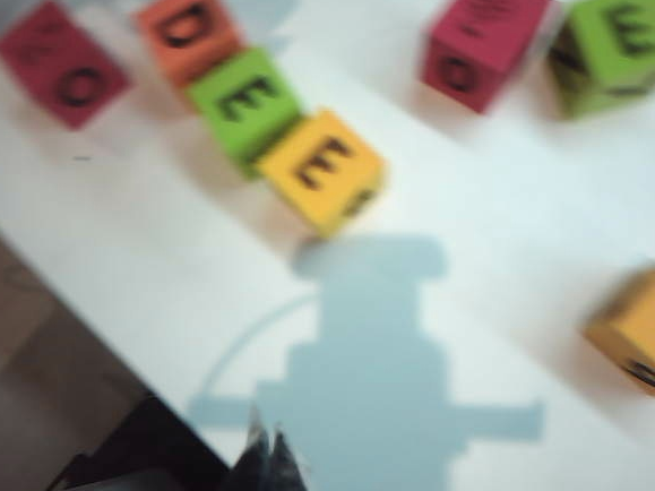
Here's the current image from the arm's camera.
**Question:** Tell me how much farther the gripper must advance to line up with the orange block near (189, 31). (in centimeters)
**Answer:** 25.8 cm

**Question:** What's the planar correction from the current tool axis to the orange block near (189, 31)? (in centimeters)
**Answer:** 7.1 cm to the left / 3.1 cm up

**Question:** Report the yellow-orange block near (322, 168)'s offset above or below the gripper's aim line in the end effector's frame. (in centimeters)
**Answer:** 2.6 cm down

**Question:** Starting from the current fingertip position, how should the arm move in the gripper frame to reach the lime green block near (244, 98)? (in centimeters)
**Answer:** 3.7 cm to the left / 0.1 cm up / 22.6 cm forward

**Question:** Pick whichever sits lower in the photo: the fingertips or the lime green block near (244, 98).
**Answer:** the fingertips

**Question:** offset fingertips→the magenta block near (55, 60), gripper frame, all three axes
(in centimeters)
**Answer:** 15.5 cm to the left / 1.3 cm up / 25.9 cm forward

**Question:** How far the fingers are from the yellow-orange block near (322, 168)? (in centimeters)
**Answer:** 19.4 cm

